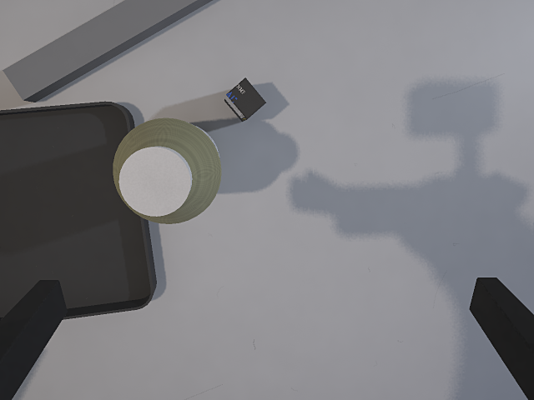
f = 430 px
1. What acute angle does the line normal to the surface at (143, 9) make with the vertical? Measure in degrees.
Approx. 0 deg
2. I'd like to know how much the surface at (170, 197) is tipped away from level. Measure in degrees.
Approx. 0 deg
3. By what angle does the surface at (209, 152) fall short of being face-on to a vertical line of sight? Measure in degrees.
Approx. 64 deg
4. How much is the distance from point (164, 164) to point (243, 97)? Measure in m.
Approx. 0.126 meters
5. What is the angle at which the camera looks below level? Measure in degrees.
Approx. 79 deg
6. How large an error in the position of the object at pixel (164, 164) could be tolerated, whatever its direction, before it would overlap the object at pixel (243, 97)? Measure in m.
Approx. 0.027 meters
